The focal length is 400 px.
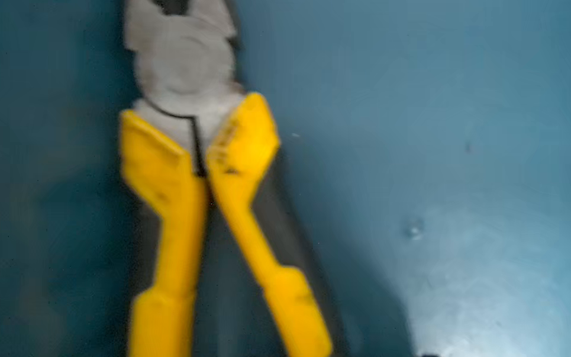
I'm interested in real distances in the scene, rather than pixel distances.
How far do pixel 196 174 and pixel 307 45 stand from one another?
1.65 inches

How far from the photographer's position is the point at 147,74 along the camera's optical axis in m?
0.09

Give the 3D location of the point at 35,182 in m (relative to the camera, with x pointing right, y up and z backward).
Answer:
(-0.044, 0.000, -0.079)

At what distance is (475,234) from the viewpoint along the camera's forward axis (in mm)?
99

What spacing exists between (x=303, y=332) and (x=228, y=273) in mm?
28

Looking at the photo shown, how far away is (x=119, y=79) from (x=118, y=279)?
4.4cm

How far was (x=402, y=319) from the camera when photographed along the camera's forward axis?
0.333ft

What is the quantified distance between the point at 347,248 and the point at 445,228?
0.03 metres

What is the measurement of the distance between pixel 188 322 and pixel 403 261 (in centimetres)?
5.3

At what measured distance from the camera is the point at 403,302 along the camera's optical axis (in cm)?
10.2

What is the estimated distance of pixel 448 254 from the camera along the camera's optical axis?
10.0cm

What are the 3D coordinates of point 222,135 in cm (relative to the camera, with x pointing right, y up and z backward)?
(-1.3, 0.9, -8.8)

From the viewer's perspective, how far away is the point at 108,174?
96mm

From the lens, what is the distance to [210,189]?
97mm

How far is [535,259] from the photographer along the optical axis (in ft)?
0.32

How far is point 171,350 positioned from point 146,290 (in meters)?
0.01

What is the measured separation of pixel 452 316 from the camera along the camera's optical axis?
0.328 feet

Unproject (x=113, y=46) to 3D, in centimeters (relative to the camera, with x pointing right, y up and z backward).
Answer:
(-3.8, 2.8, -9.5)
